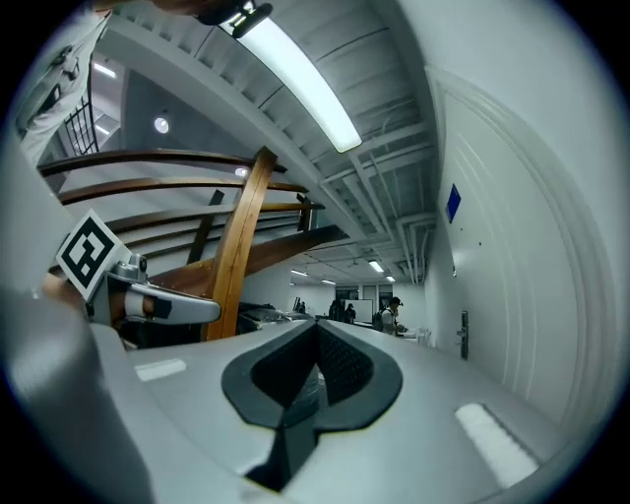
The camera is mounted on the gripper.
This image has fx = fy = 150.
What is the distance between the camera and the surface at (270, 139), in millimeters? 973 mm
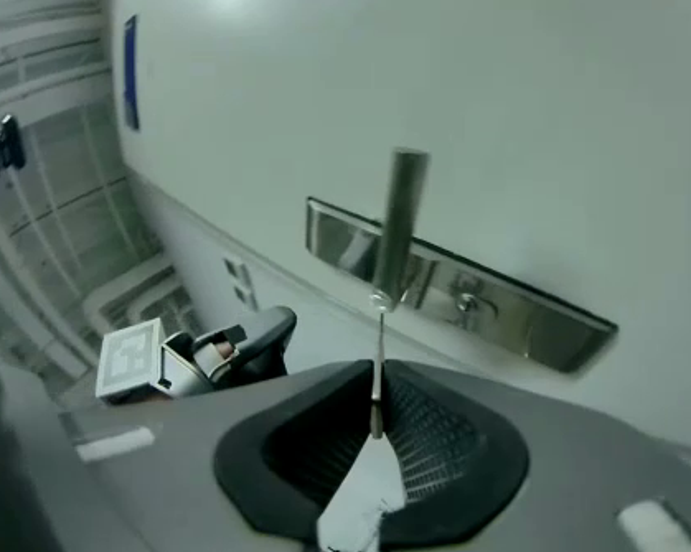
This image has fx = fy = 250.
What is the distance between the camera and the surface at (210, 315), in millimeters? 1246 mm
